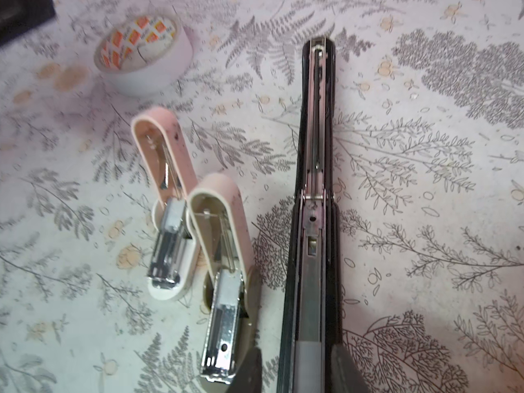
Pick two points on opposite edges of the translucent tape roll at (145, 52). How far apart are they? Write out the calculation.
Physical size ≈ 8.5 cm
Opposite edges: (103, 75), (186, 34)
Size in pixels = √((186 - 103)² + (75 - 34)²) = 93 px
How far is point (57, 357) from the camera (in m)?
0.176
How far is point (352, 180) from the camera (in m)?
0.201
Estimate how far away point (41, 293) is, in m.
0.197
